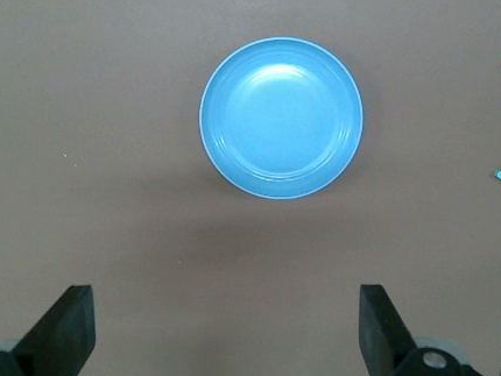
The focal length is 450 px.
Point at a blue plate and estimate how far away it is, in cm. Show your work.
Location: (280, 116)
Opposite edges: (199, 118), (361, 118)
Apparent size = 361 − 199 = 162 px
Real size ≈ 19.6 cm
Distance = focal length × real size / apparent size = 450 × 19.6 / 162 = 54.4 cm
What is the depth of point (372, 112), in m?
0.571
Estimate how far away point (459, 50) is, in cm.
56.3
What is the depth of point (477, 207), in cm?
58.7
